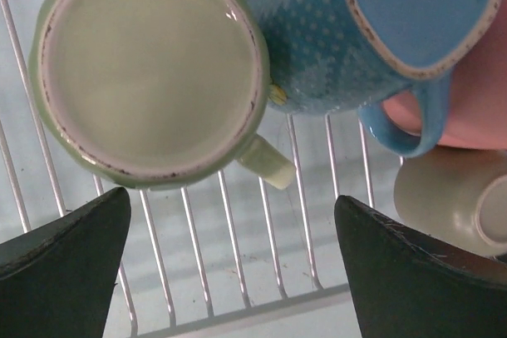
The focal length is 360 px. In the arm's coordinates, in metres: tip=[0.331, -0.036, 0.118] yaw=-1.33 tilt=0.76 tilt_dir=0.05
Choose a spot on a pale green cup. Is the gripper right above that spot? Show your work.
Pale green cup: pixel (150, 71)
Going straight down, the gripper lands at: (204, 167)
Gap right in the picture: about -0.029 m
Gap up in the picture: about 0.053 m
Picture right, in the arm's axes = (cos(yaw), sin(yaw)) = (cos(-1.33), sin(-1.33)) = (0.238, -0.971)
Picture up, in the arm's axes = (-sin(yaw), cos(yaw)) = (0.971, 0.238)
Move = gap right * picture right + gap up * picture up = -0.029 * (0.238, -0.971) + 0.053 * (0.971, 0.238) = (0.045, 0.041) m
Target = tip + move = (0.331, -0.036) + (0.045, 0.041) = (0.376, 0.005) m
Length of the move = sqrt(0.045^2 + 0.041^2) = 0.061 m
Lined up (within 0.02 m)? 0.061 >= 0.02, so no
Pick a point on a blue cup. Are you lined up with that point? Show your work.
Blue cup: pixel (345, 37)
Going straight down, the gripper lands at: (204, 167)
Gap right in the picture: about 0.032 m
Gap up in the picture: about 0.061 m
Picture right, in the arm's axes = (cos(yaw), sin(yaw)) = (cos(-1.33), sin(-1.33)) = (0.238, -0.971)
Picture up, in the arm's axes = (-sin(yaw), cos(yaw)) = (0.971, 0.238)
Move = gap right * picture right + gap up * picture up = 0.032 * (0.238, -0.971) + 0.061 * (0.971, 0.238) = (0.067, -0.017) m
Target = tip + move = (0.331, -0.036) + (0.067, -0.017) = (0.398, -0.053) m
Length of the move = sqrt(0.067^2 + (-0.017)^2) = 0.069 m
Lined up (within 0.02 m)? 0.069 >= 0.02, so no
